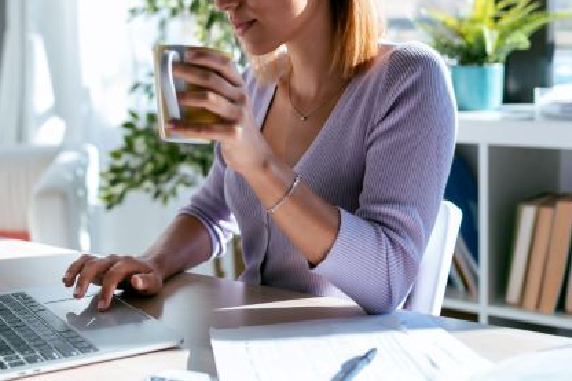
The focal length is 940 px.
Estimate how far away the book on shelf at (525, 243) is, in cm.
238.9
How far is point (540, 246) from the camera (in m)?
2.367
